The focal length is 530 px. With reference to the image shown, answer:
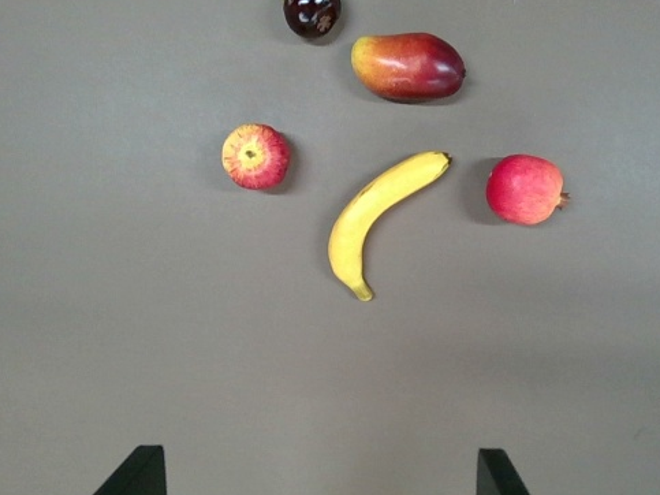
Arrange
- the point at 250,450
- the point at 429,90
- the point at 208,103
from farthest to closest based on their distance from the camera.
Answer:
the point at 250,450
the point at 208,103
the point at 429,90

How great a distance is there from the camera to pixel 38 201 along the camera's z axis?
663mm

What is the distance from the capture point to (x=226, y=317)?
0.659 meters

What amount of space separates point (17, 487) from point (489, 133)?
30.24 inches

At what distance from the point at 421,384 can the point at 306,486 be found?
0.204 meters

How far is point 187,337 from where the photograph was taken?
0.667 meters

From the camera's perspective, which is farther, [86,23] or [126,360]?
[126,360]

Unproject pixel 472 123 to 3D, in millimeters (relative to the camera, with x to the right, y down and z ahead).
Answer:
(162, -140, 604)

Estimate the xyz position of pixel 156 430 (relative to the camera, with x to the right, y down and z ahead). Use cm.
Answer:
(-22.6, 23.8, 68.7)

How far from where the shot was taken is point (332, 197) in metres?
0.630

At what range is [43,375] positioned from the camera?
69.2 cm

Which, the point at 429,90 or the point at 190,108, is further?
the point at 190,108

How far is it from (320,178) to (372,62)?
5.61 inches

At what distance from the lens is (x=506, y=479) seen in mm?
126

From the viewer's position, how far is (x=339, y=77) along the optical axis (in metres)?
0.613

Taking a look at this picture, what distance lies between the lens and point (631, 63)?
0.579 metres

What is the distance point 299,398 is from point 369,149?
318mm

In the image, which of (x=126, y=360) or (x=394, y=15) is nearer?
(x=394, y=15)

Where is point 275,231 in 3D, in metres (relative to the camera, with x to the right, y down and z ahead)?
(-0.065, -0.018, 0.640)

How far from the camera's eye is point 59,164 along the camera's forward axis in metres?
0.655

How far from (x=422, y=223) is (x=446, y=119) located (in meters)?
0.121

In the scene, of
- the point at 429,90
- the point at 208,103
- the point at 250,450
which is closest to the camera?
the point at 429,90

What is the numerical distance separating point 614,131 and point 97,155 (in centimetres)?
60.2
